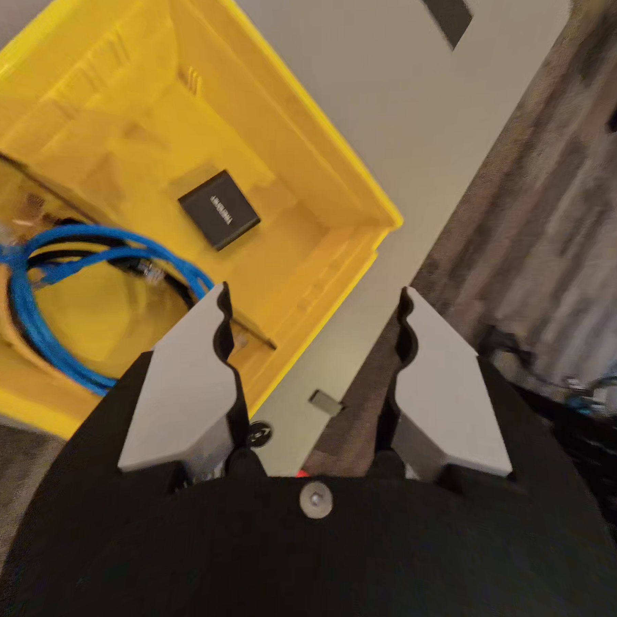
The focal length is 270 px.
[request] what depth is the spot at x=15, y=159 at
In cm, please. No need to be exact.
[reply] Approximately 16 cm.
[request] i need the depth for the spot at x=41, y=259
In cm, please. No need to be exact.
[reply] Approximately 19 cm.
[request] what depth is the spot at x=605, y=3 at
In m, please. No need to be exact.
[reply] Approximately 1.29 m.
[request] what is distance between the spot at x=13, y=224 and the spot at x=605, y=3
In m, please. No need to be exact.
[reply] Approximately 2.40 m.
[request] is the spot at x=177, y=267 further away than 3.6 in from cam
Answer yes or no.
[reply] Yes.
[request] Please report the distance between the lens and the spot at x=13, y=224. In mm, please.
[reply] Approximately 183 mm.
